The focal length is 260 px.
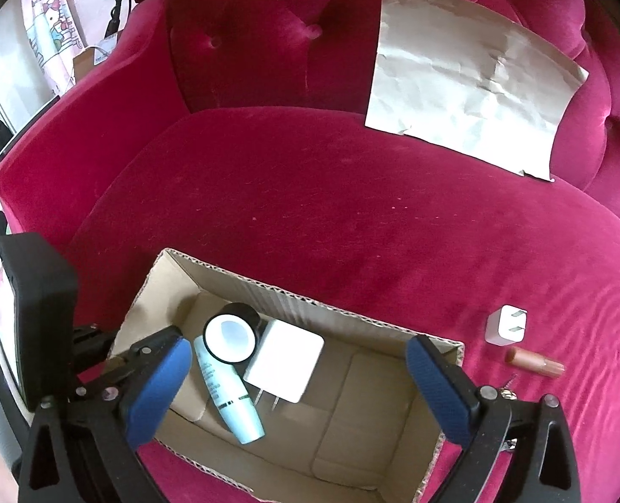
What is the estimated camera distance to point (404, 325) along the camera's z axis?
0.637 ft

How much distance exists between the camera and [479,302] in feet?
0.64

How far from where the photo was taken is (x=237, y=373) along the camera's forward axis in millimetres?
175

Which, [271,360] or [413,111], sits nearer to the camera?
[271,360]

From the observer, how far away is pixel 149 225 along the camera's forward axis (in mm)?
269

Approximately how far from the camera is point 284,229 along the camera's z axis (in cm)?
24.9

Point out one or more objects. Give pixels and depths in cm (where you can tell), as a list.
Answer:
- brown lipstick-like tube (535, 362)
- jar (231, 339): 15.9 cm
- box (304, 302): 14.5 cm
- small white plug (506, 326): 15.7 cm
- crumpled paper sheet (470, 94): 26.2 cm

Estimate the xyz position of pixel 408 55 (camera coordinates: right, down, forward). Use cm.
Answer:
(13.4, -26.5, 25.8)

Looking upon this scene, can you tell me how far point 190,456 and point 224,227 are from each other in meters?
0.21

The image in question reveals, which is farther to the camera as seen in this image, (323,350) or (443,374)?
(323,350)

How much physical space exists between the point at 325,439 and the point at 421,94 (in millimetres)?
402

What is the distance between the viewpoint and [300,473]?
13.9 centimetres

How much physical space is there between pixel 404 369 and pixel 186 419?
177 mm

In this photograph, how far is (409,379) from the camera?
0.17 m

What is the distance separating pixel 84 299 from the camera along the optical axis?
224 millimetres

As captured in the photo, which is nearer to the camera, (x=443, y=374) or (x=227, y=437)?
(x=443, y=374)

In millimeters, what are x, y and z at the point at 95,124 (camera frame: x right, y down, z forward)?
(-340, -208, 272)

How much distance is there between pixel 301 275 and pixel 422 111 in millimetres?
280
